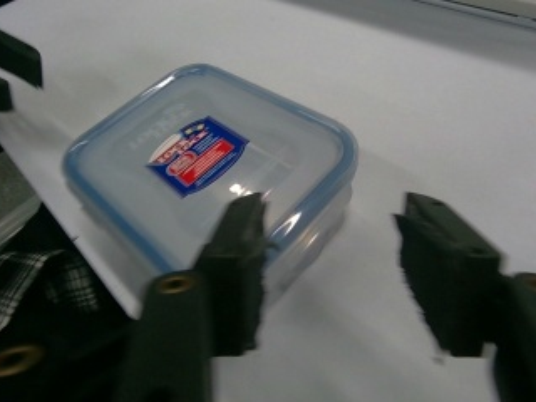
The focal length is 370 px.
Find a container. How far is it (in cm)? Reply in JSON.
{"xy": [208, 164], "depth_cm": 15.3}
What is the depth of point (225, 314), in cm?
7.3
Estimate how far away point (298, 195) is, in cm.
14.0
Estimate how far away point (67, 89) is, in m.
0.30
